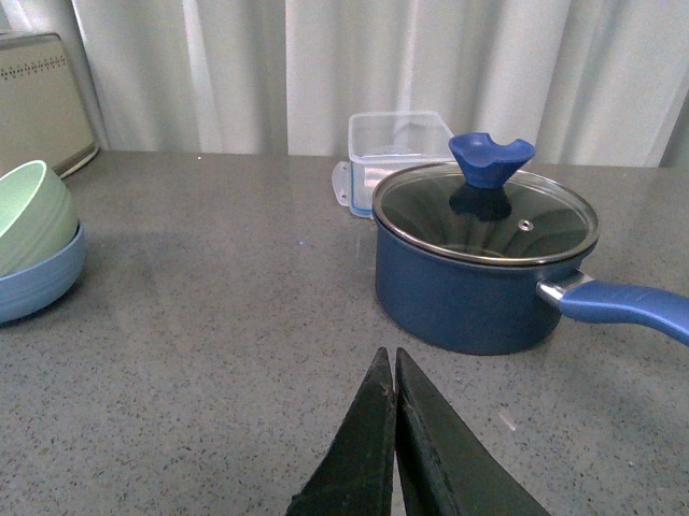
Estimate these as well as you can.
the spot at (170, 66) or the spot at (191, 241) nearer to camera The spot at (191, 241)
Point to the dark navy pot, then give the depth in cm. (479, 263), 27.0 cm
